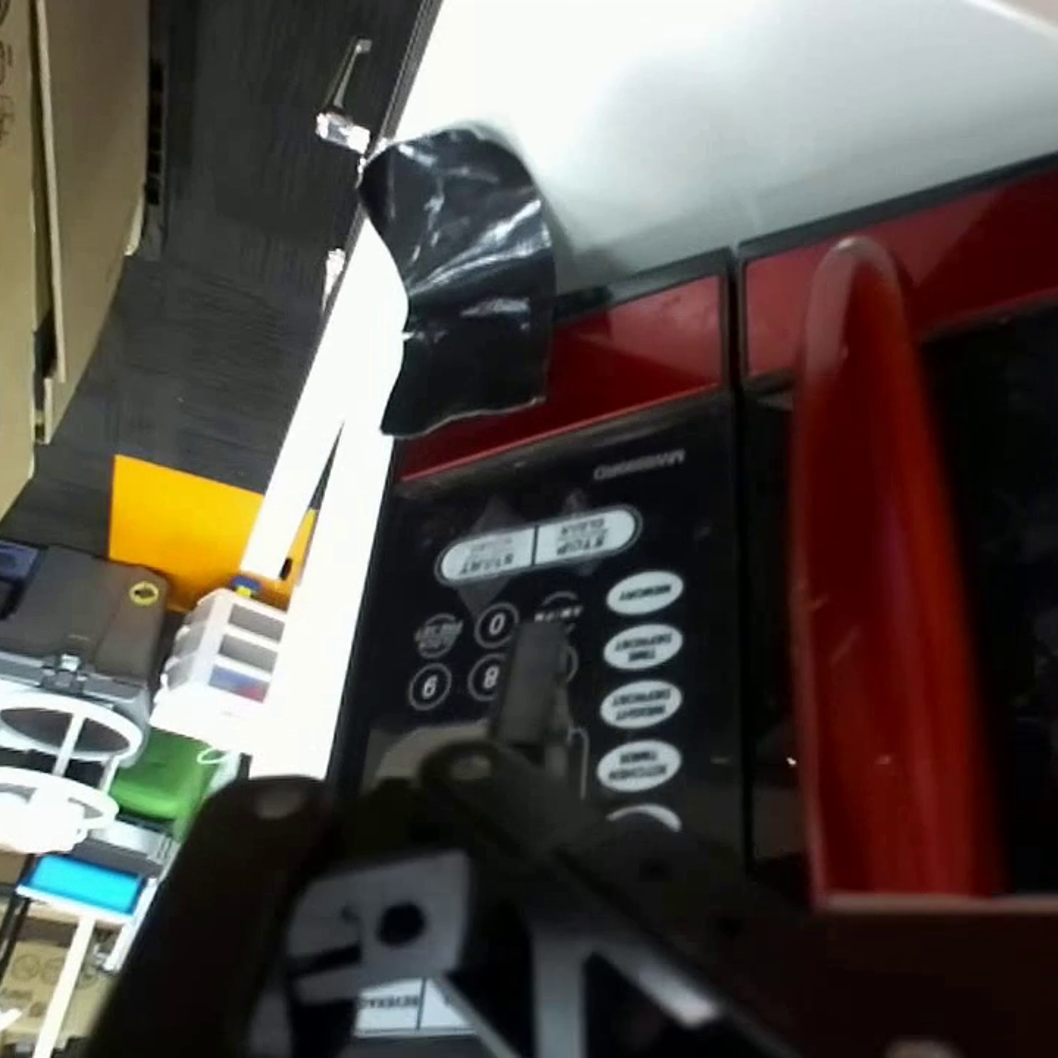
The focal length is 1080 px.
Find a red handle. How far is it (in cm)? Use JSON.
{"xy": [894, 761], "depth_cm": 16.0}
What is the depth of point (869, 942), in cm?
8.5
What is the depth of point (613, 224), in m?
0.296
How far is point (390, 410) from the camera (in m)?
0.280
